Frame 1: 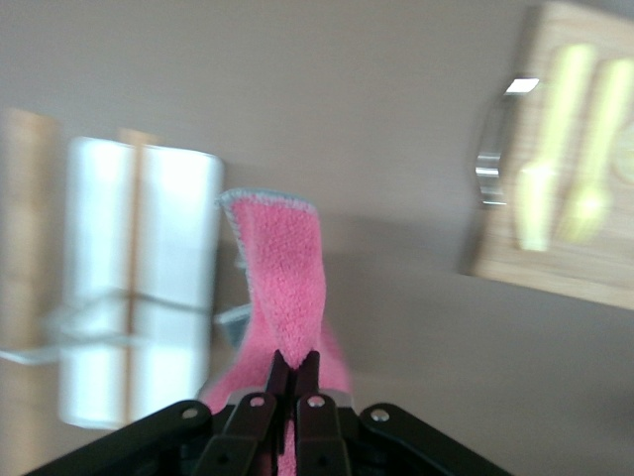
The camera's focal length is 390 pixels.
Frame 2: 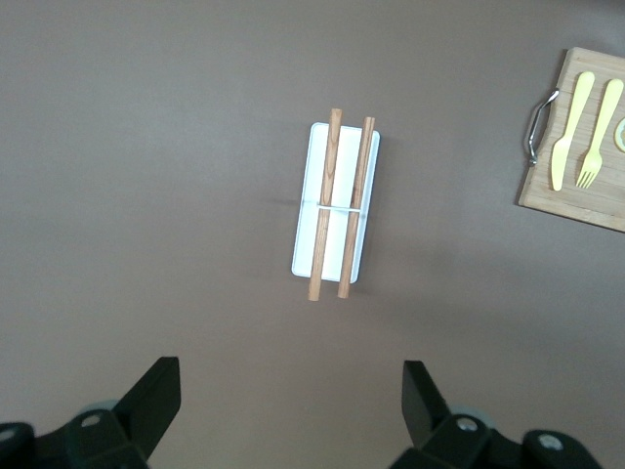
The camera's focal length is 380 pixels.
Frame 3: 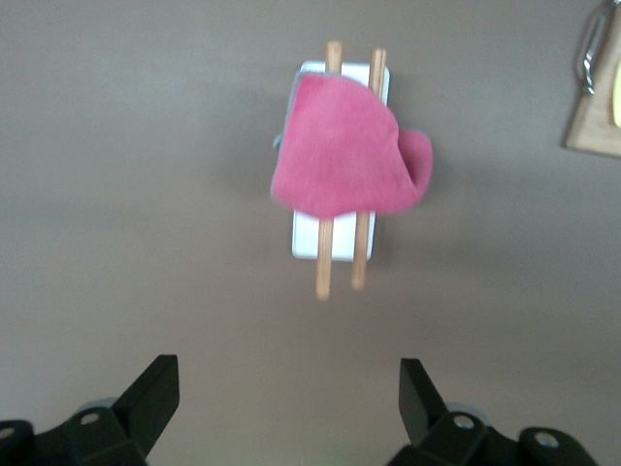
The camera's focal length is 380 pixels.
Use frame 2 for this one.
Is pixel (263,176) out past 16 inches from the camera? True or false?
True

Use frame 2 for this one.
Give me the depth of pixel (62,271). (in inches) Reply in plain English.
The camera is 24.5 inches from pixel (62,271).

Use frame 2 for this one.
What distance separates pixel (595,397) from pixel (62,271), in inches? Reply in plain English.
35.8 inches or so.

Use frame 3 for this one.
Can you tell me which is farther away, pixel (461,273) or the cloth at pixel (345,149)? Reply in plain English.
Pixel (461,273).

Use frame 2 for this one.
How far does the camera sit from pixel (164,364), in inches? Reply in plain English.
5.5 inches or so.

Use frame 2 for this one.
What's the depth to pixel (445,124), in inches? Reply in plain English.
Somewhere near 22.8 inches.

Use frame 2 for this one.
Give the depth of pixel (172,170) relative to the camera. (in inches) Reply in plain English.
Approximately 23.6 inches.

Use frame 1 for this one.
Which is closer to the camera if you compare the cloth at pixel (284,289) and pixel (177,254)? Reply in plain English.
The closer one is the cloth at pixel (284,289).

